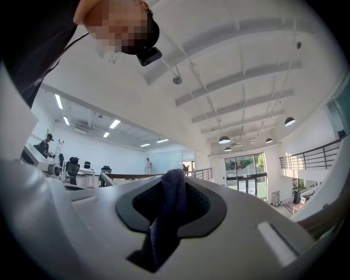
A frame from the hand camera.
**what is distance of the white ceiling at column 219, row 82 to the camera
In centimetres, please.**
227.7cm

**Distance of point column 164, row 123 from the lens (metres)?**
2.637m

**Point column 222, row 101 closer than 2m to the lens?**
no

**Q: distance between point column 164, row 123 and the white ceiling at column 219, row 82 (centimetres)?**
233.1cm

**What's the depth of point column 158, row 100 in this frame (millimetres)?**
2562mm

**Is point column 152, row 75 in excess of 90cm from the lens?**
yes

